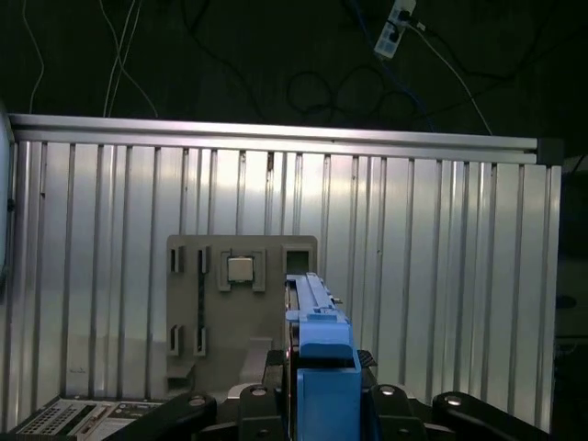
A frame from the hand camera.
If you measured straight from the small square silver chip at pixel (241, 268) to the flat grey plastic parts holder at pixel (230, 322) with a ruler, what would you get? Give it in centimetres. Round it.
8

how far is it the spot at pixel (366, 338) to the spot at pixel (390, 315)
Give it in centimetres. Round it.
5

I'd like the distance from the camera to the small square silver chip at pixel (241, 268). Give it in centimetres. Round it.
49

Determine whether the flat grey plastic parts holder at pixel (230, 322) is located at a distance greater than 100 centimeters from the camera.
no

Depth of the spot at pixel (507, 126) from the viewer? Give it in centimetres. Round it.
135

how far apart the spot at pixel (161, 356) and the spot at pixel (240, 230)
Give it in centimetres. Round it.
21

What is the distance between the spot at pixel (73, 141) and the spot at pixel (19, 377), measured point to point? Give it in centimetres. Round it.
34

